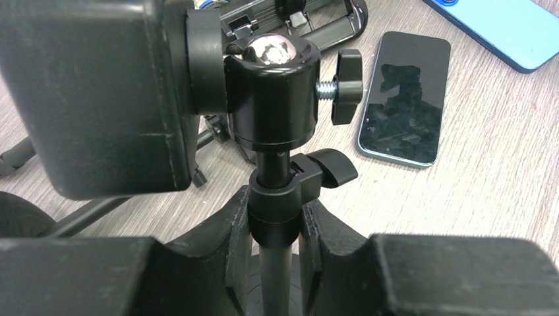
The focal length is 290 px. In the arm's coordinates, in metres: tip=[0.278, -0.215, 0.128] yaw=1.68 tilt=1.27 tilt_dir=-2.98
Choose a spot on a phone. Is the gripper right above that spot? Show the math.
Phone: pixel (399, 136)
Spot straight below the gripper: (273, 193)
Offset right in the image ≈ 0.099 m
Offset up in the image ≈ 0.080 m
Image right, in the arm's axes = (cos(yaw), sin(yaw)) = (cos(1.68), sin(1.68)) = (-0.109, 0.994)
Image up, in the arm's axes = (-sin(yaw), cos(yaw)) = (-0.994, -0.109)
Move = offset right * image right + offset up * image up = 0.099 * (-0.109, 0.994) + 0.080 * (-0.994, -0.109) = (-0.090, 0.090) m
Target = tip + move = (0.278, -0.215) + (-0.090, 0.090) = (0.188, -0.125) m
Distance to move = sqrt((-0.090)^2 + 0.090^2) = 0.127 m
Lined up (within 0.02 m)? 0.127 >= 0.02, so no
